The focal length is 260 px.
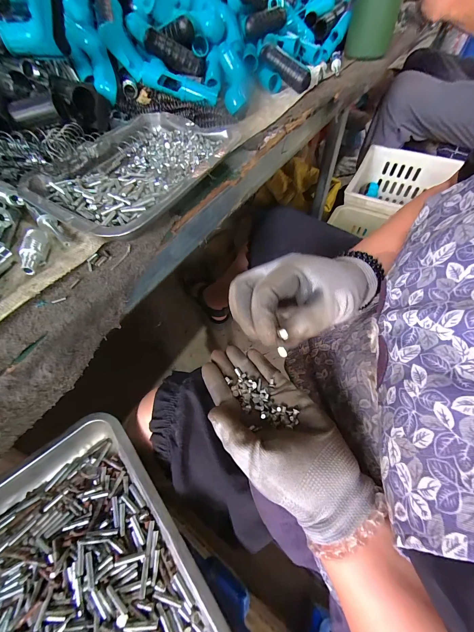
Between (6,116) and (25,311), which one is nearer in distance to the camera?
(25,311)

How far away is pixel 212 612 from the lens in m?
0.23

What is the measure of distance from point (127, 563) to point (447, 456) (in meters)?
0.31

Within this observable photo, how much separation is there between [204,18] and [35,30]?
281mm

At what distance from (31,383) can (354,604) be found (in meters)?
0.30

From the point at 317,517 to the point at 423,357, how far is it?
0.14 meters

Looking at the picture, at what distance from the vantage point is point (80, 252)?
0.28 m

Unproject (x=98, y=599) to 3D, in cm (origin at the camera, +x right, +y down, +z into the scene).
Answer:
(-13.2, 27.0, 24.7)

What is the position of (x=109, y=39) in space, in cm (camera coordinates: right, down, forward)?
(-19.7, -42.7, 40.1)

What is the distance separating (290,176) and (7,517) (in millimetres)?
1079

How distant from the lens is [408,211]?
312mm

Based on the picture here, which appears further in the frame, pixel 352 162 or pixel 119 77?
pixel 352 162

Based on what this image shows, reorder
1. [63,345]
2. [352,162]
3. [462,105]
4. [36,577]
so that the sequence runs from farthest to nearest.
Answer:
1. [352,162]
2. [462,105]
3. [36,577]
4. [63,345]

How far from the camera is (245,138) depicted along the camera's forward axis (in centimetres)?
40.4

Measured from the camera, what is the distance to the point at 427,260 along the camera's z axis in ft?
0.60

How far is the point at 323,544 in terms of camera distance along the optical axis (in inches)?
7.53

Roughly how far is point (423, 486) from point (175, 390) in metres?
0.25

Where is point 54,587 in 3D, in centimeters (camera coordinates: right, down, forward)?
(-17.6, 26.2, 25.1)

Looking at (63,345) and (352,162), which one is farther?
(352,162)

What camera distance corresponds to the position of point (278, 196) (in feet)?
3.13

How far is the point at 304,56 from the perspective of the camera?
0.54m

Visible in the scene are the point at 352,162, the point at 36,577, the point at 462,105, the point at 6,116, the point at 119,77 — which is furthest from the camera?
the point at 352,162

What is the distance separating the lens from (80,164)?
1.128ft
